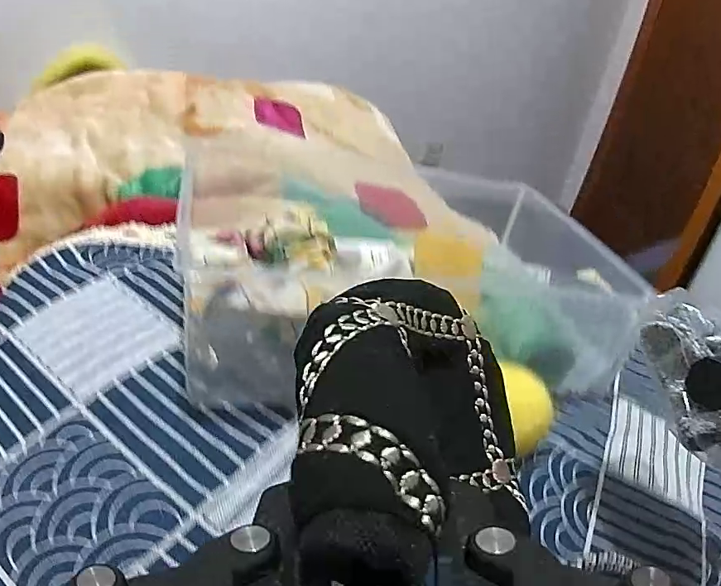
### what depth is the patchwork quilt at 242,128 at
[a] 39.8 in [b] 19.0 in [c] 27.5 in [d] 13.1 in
c

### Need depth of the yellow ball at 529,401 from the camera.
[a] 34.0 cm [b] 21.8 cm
b

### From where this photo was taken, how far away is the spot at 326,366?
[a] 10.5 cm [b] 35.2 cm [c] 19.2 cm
a

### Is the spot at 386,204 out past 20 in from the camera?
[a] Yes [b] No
b

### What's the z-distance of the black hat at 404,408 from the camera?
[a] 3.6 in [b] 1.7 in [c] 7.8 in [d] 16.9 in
a

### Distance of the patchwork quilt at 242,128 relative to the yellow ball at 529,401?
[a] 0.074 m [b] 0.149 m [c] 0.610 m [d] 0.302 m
c

